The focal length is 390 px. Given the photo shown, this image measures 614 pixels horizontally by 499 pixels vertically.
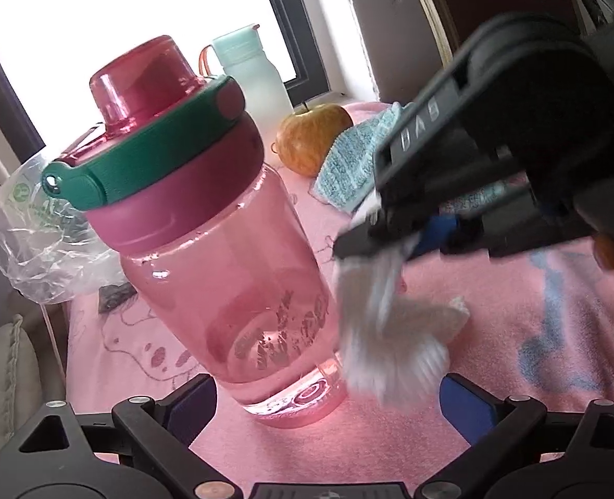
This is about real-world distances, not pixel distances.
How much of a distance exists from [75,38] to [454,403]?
623 mm

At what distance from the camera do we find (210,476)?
0.06 meters

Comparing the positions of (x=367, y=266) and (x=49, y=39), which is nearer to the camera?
(x=367, y=266)

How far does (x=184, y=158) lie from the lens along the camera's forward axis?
0.284 feet

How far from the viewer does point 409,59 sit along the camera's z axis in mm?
486

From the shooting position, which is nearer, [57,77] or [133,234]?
[133,234]

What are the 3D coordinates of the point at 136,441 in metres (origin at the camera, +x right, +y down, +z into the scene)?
(-0.039, 0.042, 0.073)

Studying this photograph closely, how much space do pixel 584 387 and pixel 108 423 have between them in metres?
0.18

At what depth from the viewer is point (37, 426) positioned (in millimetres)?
70

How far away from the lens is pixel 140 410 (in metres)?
0.09

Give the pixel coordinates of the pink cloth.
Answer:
(508, 388)

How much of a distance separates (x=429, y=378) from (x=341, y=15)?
472mm

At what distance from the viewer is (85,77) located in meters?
0.47

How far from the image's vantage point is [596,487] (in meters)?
0.04

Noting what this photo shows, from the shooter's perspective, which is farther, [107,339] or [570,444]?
[107,339]

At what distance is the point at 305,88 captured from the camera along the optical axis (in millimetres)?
571

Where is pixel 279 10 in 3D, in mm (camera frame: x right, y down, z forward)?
(-46, -364, 504)

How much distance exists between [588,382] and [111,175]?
191 mm
